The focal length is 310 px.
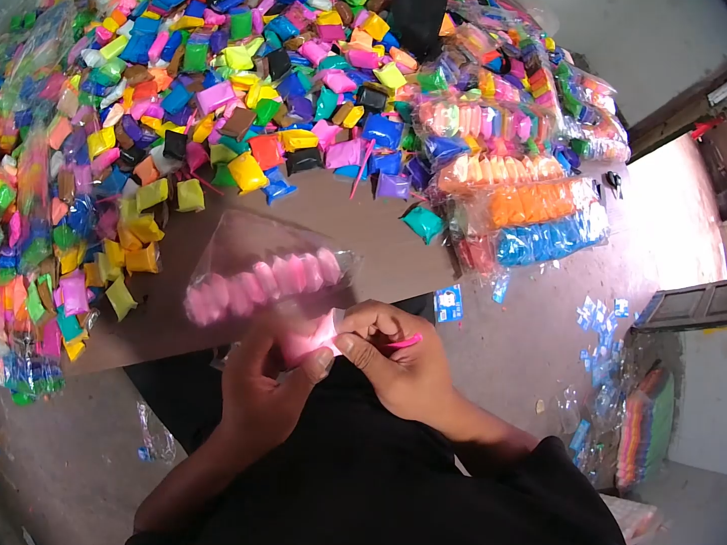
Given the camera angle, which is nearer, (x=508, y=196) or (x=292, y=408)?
(x=292, y=408)

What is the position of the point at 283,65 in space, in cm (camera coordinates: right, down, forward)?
(-13.7, -37.2, 45.0)

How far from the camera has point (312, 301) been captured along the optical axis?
1.576ft

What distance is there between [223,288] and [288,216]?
0.517 ft

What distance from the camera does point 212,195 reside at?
0.455 meters

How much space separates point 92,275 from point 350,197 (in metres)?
0.461

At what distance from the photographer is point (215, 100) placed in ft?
1.373

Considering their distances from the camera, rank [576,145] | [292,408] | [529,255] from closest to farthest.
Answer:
[292,408]
[529,255]
[576,145]

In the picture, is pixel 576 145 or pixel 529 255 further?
pixel 576 145

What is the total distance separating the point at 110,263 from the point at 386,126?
508 millimetres

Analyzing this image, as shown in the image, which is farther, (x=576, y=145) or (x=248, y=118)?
(x=576, y=145)

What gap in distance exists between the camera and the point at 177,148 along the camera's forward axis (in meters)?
0.432

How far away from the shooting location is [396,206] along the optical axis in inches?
20.21

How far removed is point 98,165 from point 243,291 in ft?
1.176

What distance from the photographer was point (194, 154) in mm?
439

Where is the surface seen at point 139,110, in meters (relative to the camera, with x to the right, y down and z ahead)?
(-0.389, -0.293, 0.383)

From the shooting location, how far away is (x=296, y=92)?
46.1cm

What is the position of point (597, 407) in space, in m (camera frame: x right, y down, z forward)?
(1.338, 0.739, 1.243)

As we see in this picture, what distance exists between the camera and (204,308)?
15.15 inches

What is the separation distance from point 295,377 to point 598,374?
1.781 m

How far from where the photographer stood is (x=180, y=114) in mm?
423

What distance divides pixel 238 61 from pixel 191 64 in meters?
0.087

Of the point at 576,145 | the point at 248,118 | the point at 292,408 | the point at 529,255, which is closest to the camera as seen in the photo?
the point at 292,408
